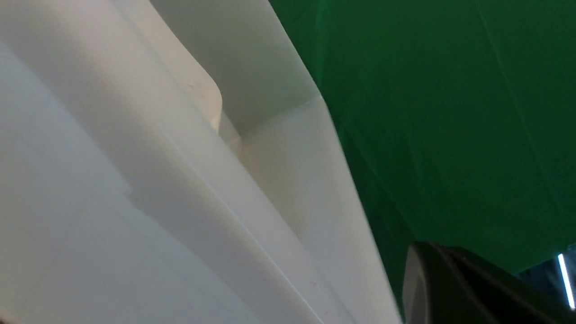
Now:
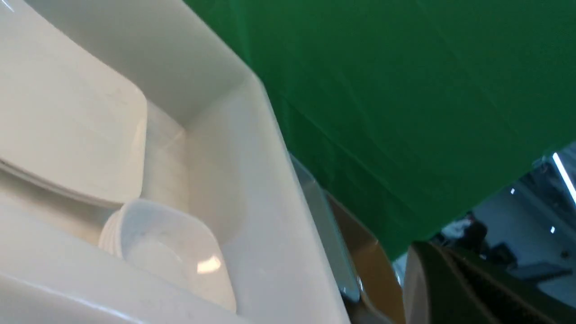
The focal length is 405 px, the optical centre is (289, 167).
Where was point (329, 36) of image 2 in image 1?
[402, 73]
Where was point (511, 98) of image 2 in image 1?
[565, 172]
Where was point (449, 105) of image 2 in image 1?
[503, 165]
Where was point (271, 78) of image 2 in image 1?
[335, 104]
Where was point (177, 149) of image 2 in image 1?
[234, 152]
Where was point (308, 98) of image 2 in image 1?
[366, 130]
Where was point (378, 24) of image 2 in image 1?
[453, 71]
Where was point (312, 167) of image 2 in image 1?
hidden
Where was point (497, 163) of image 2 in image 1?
[537, 234]
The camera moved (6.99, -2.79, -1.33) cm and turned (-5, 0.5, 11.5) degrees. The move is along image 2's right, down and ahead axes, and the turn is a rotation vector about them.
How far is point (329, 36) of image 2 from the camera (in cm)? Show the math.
In image 1: (402, 73)
Lens distortion: small
Corrected for the turn = (402, 73) rotated by (5, -0.5, -11.5) degrees = (376, 14)
Disparity in x = 376 - 329 = 47 px
Pixels from centre = 376 - 289 = 87 px
Depth = (focal length * move right - pixels from centre * move ahead) / disparity = (405 * 6.99 - 87 * (-1.33)) / 47 = (2830.95 - (-115.71)) / 47 = 2946.66 / 47 = 62.7 cm
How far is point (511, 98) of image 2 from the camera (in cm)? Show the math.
In image 1: (565, 172)
Lens distortion: small
Corrected for the turn = (565, 172) rotated by (5, -0.5, -11.5) degrees = (554, 82)
Disparity in x = 554 - 511 = 43 px
Pixels from centre = 554 - 289 = 265 px
Depth = (focal length * move right - pixels from centre * move ahead) / disparity = (405 * 6.99 - 265 * (-1.33)) / 43 = (2830.95 - (-352.45)) / 43 = 3183.4 / 43 = 74.0 cm
